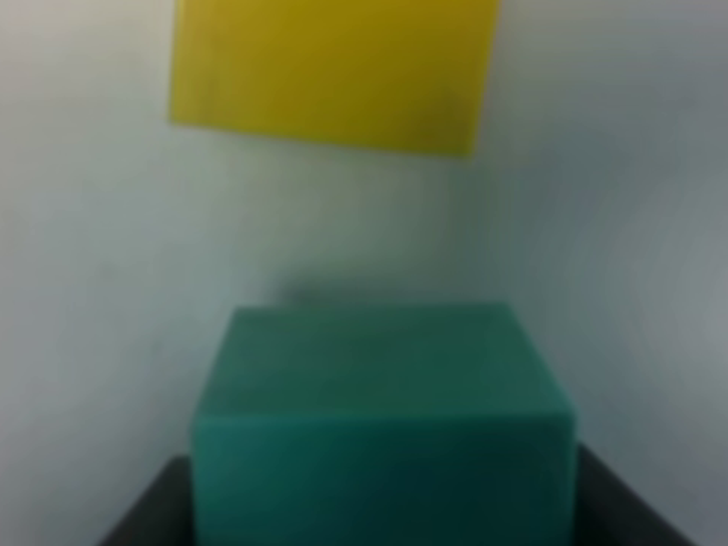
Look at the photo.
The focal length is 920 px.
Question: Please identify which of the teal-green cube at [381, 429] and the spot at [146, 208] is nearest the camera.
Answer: The teal-green cube at [381, 429] is closest.

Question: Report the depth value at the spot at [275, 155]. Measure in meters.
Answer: Its depth is about 0.151 m.

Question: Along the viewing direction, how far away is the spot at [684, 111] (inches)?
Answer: The camera is 6.3 in from the spot at [684, 111].

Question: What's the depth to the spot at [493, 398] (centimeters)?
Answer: Roughly 10.4 cm from the viewpoint.

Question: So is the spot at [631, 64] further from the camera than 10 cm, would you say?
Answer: Yes.

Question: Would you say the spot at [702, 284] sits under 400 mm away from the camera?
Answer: Yes.

